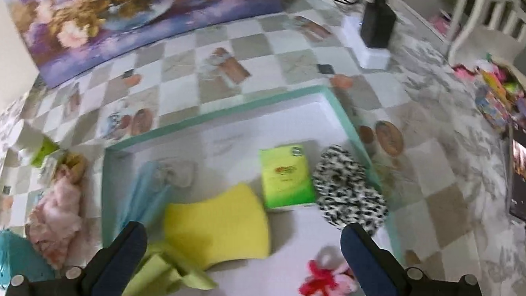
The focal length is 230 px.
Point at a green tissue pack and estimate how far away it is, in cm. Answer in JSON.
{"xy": [284, 177], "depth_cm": 22.1}
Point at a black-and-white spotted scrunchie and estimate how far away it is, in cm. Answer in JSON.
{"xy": [350, 195], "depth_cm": 20.0}
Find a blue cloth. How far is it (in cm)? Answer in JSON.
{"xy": [141, 197], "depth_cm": 20.0}
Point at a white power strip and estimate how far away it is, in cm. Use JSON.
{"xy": [372, 58], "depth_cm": 29.3}
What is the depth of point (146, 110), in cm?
32.8
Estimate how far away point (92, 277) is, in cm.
6.2
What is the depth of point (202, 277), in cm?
17.8
